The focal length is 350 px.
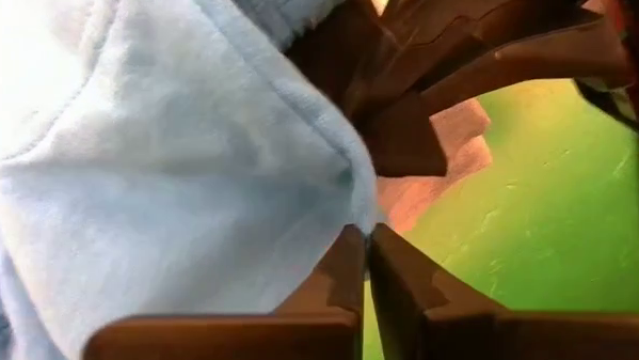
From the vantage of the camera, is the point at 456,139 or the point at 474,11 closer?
the point at 474,11

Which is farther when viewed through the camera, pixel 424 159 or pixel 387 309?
pixel 424 159

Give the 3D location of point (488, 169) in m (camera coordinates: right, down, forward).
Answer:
(0.103, -0.006, 0.210)

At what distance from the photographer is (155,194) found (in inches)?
5.64

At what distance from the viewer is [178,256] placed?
14.3 cm

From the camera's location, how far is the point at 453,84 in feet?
0.336

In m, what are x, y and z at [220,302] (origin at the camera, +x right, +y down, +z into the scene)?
(-0.042, 0.052, 0.148)

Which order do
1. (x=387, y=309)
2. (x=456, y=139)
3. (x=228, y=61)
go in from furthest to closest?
1. (x=456, y=139)
2. (x=228, y=61)
3. (x=387, y=309)

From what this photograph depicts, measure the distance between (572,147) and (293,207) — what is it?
18.0 centimetres

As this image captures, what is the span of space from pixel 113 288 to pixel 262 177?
0.265 feet

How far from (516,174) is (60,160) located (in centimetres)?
23.6

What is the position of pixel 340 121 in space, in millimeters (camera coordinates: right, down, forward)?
(7, -19, 113)

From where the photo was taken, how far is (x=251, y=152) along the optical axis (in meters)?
0.131

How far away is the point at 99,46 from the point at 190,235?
0.262 feet

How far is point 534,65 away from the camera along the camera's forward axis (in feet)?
0.312

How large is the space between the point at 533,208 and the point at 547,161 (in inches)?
1.17

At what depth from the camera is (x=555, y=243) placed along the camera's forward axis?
0.210 m

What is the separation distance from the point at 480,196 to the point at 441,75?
13.2 cm

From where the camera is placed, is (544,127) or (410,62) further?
(544,127)

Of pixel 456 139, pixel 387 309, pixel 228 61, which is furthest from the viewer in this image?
pixel 456 139

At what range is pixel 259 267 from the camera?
146mm

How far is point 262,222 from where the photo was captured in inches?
5.58

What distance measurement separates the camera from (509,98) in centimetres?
20.8
